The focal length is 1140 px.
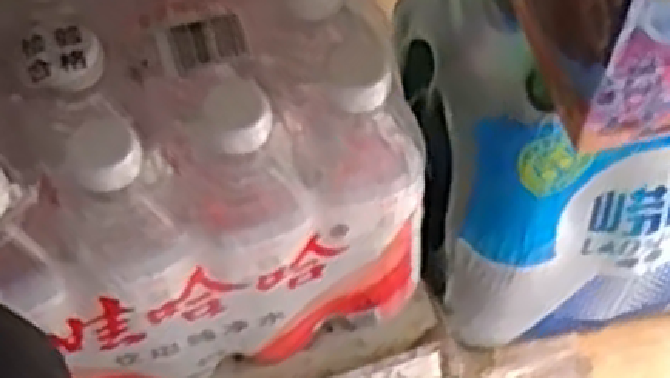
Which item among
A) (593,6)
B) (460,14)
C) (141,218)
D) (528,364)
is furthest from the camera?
(528,364)

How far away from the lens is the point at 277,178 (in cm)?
54.9

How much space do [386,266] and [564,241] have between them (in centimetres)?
10.5

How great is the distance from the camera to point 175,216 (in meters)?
0.54

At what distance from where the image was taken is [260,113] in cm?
52.0

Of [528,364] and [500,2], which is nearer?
[500,2]

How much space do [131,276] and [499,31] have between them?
23.0 centimetres

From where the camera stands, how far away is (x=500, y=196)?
626 millimetres

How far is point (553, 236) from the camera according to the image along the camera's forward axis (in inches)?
25.48

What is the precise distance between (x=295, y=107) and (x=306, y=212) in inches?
2.11

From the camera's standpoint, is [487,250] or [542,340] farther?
[542,340]

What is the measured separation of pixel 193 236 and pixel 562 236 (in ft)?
0.72

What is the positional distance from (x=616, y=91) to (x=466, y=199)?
0.16 metres

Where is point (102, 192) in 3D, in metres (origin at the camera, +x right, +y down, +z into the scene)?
(-0.104, 0.001, 0.512)

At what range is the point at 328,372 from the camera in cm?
70.3

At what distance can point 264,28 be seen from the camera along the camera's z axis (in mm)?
567

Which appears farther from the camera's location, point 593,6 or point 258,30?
point 258,30

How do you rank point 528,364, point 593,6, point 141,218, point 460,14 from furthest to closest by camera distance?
point 528,364 > point 460,14 > point 141,218 > point 593,6

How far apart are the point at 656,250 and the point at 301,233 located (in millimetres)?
229

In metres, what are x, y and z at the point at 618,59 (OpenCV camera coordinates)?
(0.118, -0.054, 0.474)

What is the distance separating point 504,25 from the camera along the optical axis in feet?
1.97

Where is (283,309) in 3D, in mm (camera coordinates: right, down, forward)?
(-29, 67, 636)

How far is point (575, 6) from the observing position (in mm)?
494
